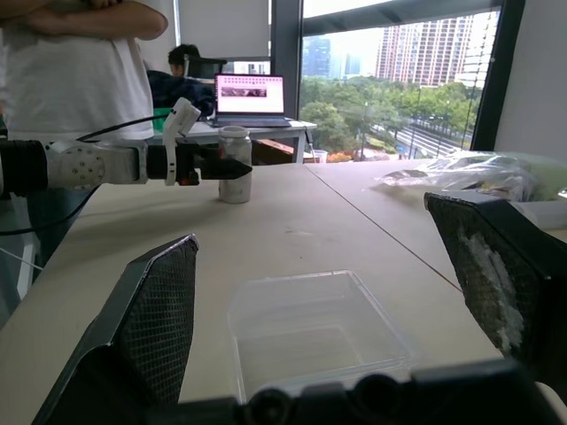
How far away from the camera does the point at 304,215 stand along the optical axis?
1.726 ft

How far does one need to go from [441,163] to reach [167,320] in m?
0.65

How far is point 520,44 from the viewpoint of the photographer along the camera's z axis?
81.2cm

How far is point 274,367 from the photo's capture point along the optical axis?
25.2cm

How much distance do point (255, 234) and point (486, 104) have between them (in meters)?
0.74

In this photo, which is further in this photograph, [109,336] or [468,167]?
[468,167]

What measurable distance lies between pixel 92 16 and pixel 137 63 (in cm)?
17.8

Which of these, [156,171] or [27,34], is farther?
[27,34]

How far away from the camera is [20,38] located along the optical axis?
0.86 m

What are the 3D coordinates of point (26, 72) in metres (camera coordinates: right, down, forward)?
(-0.657, -0.368, 0.886)

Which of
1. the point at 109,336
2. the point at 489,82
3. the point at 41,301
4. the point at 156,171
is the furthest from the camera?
the point at 489,82

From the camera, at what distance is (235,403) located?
52 millimetres

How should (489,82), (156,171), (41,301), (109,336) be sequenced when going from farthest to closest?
(489,82)
(156,171)
(41,301)
(109,336)

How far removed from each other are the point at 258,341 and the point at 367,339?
0.280 feet

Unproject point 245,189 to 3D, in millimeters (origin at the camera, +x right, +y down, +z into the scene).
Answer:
(-53, -38, 552)

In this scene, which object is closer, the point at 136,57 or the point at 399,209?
the point at 399,209

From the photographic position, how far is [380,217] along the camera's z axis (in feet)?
1.71

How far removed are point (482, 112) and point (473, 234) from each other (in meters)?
0.95

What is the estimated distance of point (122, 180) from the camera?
45.4 centimetres

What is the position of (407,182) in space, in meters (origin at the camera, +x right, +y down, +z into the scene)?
(0.229, -0.055, 0.618)

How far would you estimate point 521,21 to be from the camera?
809mm

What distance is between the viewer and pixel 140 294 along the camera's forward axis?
0.228 feet

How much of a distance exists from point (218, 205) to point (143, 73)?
0.74 m
